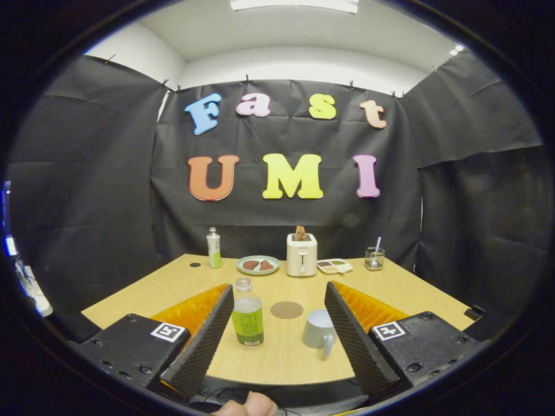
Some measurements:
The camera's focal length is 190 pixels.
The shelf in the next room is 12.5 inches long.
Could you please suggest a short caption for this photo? Gripper facing a breakfast table
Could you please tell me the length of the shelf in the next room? 12.5 inches
Relative to the wooden table at (x=414, y=289), how far back does the spot at pixel (x=270, y=121) sit (centimeters)? Answer in a sentence. Along the optical axis, the spot at pixel (x=270, y=121) lies beyond the wooden table at (x=414, y=289) by 59.8 cm.
Judging from the image, how far is the spot at pixel (x=248, y=118) from the wooden table at (x=414, y=289) (centimeters)? Answer in a sentence. The spot at pixel (x=248, y=118) and the wooden table at (x=414, y=289) sit about 137.5 cm from each other.
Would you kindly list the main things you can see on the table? Two bottles, a plate, a toaster, a divided dish, a glass and a mug
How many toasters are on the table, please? One
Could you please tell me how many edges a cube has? 12 edges
